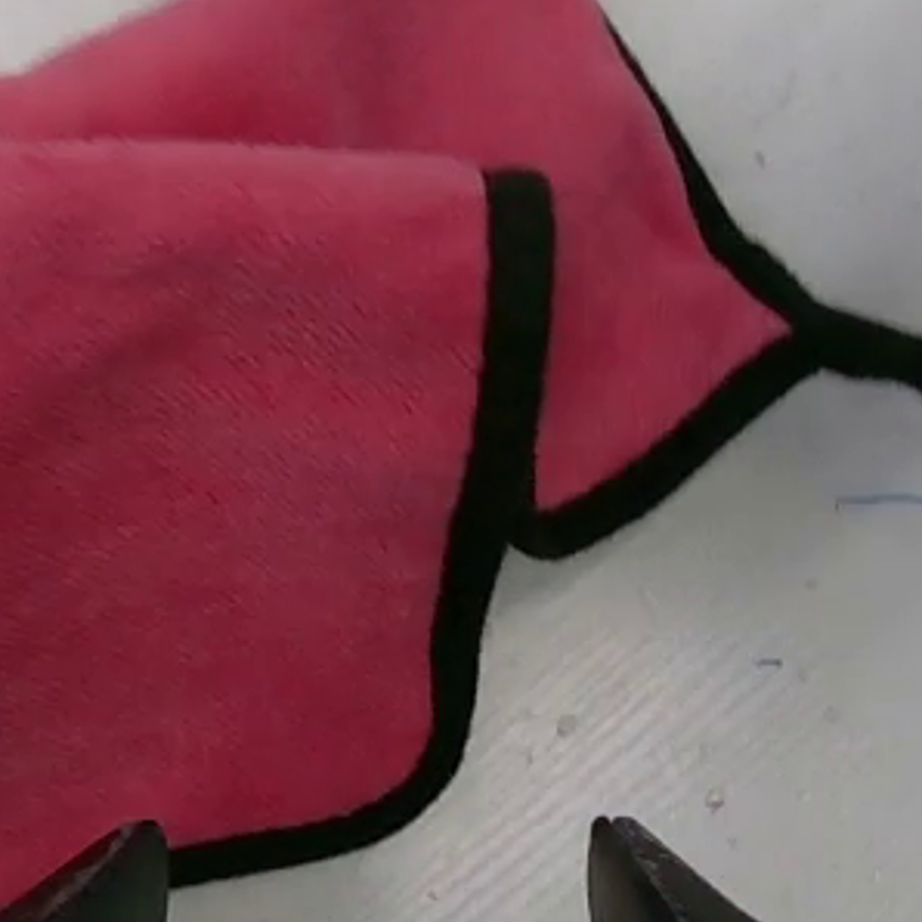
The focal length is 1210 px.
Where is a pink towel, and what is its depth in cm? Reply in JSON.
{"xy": [4, 505], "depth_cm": 18.4}
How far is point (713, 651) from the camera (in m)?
0.252
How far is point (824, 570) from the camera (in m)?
0.257
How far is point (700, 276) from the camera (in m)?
0.228
